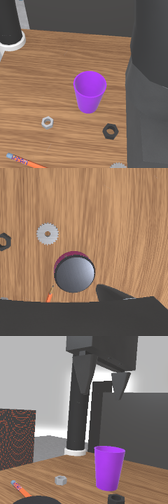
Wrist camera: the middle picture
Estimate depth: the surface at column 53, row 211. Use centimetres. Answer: 31.0cm.
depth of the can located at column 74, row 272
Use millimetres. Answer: 318mm.
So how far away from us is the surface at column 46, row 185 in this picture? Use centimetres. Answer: 29.3cm.
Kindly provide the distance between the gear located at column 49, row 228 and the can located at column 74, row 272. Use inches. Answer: 3.9in.
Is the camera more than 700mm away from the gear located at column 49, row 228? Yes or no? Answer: No.
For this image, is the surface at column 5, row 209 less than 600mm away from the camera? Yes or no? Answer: Yes.
